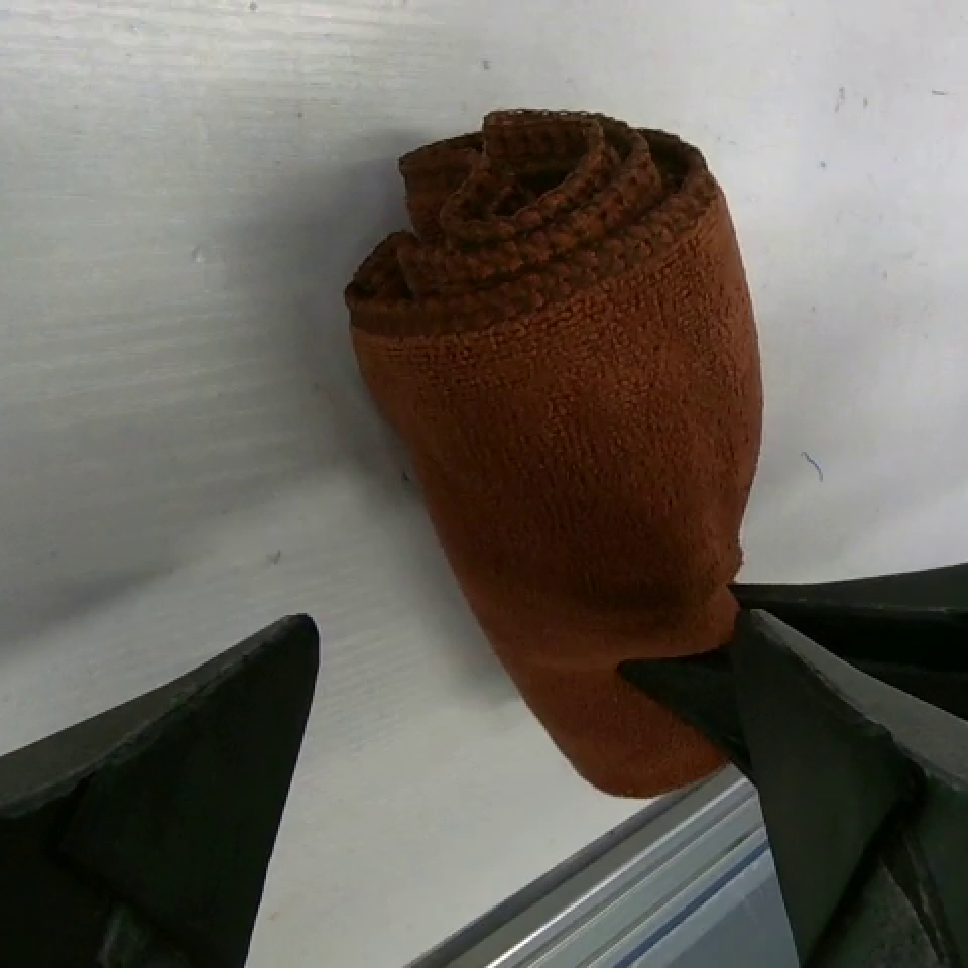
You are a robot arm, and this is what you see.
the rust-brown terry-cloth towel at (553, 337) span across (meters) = 0.068
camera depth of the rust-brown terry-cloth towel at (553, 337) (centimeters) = 12.6
